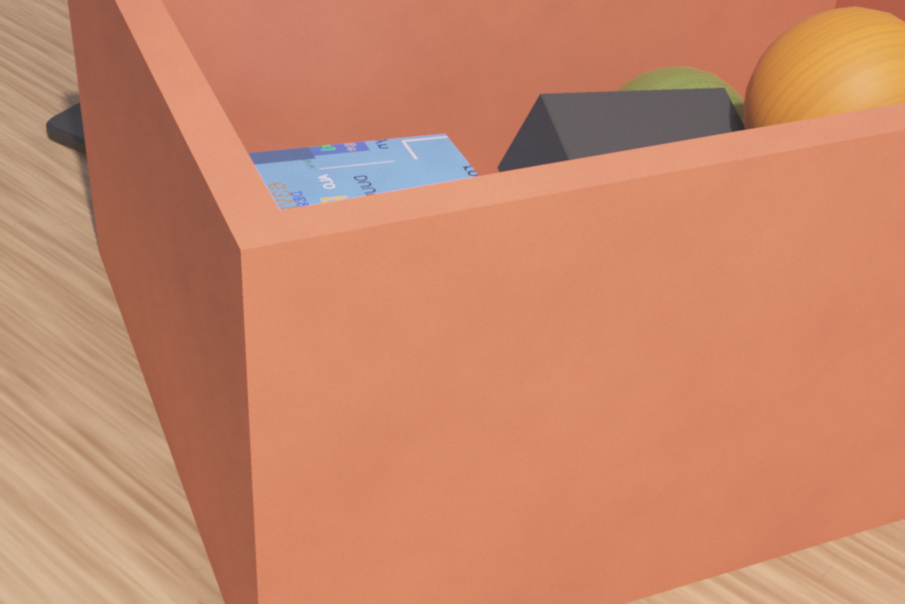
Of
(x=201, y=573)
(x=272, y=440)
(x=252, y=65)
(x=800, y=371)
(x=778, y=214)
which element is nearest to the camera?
(x=272, y=440)

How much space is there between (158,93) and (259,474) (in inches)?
4.28

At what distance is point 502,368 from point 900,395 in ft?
0.52

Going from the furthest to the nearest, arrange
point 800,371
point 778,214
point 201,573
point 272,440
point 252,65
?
point 252,65
point 201,573
point 800,371
point 778,214
point 272,440

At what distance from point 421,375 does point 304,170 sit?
20.6 centimetres

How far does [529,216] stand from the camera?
334 millimetres

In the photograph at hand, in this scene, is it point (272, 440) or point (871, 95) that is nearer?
point (272, 440)

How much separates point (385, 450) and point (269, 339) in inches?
2.19

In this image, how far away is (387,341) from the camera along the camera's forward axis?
340 millimetres

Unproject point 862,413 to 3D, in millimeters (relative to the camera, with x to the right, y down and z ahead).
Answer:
(134, 37, 440)

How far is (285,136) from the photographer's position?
58.4 centimetres

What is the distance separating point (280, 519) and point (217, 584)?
0.10 m

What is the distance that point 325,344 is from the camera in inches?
13.08

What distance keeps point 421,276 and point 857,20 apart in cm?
23.4

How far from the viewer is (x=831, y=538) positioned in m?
0.48

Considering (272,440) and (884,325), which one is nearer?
(272,440)

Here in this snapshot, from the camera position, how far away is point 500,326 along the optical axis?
35.2 cm

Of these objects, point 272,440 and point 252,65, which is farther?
point 252,65

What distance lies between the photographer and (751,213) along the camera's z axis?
365 millimetres

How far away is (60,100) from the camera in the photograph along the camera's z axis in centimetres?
70.6

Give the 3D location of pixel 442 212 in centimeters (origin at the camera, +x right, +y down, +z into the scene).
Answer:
(-0.2, -2.2, 32.3)

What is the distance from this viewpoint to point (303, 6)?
55.2 cm

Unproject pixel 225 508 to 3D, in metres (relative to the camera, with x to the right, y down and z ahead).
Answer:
(-0.067, 0.061, 0.399)
